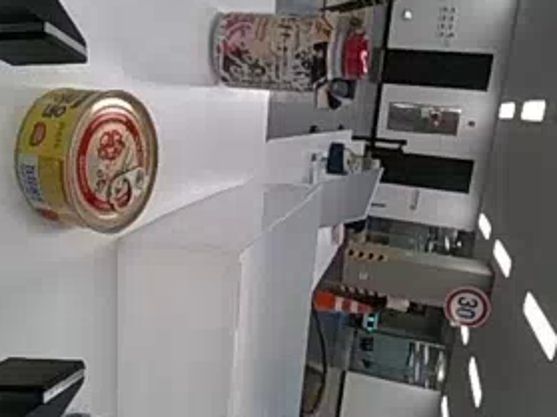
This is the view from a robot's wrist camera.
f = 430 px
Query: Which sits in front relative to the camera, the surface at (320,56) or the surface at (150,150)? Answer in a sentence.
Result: That's the surface at (150,150).
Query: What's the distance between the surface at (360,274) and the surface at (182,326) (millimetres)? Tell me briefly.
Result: Best guess: 7710 mm.
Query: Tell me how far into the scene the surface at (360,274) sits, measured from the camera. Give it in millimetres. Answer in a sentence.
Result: It's 7757 mm away.
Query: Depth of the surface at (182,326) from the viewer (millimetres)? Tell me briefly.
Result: Approximately 287 mm.
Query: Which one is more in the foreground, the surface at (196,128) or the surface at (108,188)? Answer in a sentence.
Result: The surface at (108,188) is the nearer one.
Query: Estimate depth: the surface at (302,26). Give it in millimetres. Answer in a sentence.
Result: Its depth is about 357 mm.
